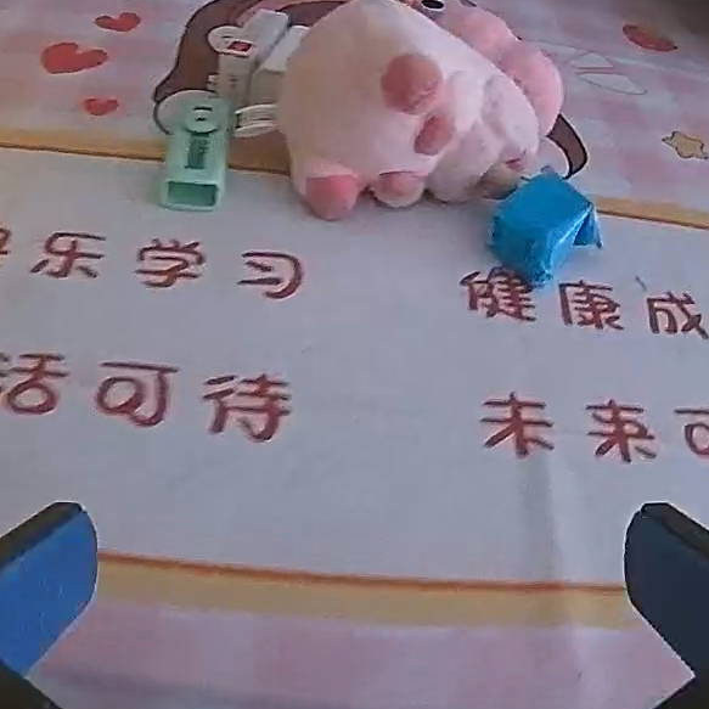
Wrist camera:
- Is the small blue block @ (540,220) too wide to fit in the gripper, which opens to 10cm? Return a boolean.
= False
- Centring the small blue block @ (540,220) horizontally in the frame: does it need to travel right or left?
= left
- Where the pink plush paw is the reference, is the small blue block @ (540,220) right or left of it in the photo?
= right
